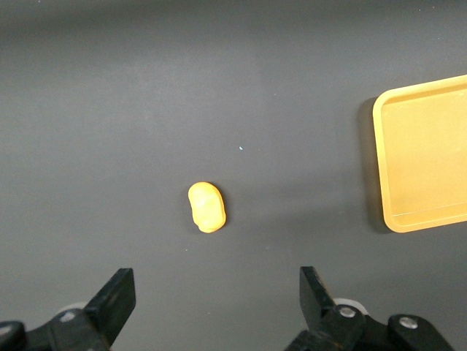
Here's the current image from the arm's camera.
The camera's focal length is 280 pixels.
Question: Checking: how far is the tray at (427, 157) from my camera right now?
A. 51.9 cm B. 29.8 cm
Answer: A

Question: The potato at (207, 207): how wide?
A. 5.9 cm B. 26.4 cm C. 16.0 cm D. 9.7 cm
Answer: A

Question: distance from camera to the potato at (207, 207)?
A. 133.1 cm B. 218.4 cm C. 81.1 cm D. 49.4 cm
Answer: D

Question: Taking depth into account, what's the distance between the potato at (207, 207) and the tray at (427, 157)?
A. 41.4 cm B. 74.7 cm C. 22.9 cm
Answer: A

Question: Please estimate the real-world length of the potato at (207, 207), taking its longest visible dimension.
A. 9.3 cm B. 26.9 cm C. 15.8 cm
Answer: A

